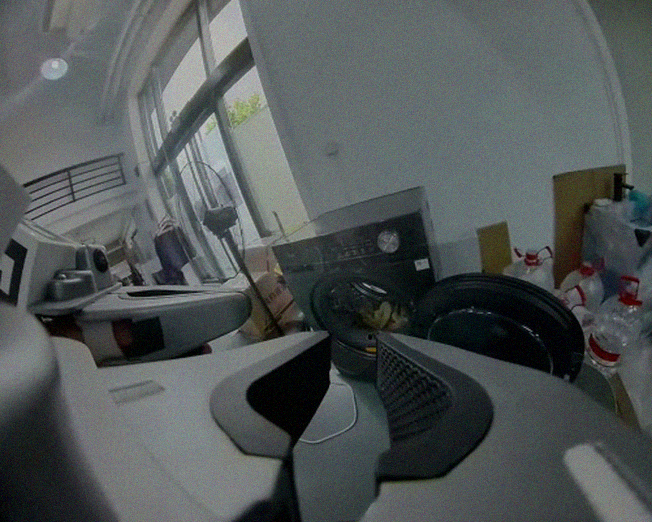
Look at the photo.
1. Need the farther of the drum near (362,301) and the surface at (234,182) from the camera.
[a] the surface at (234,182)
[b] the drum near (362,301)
a
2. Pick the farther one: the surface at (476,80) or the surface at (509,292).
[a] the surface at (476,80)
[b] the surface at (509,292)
a
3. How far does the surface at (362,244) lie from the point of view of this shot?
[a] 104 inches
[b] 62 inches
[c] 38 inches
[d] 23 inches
d
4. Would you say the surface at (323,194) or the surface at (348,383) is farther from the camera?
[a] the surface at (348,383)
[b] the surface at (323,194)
b
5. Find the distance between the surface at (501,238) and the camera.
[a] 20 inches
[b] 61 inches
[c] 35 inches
c
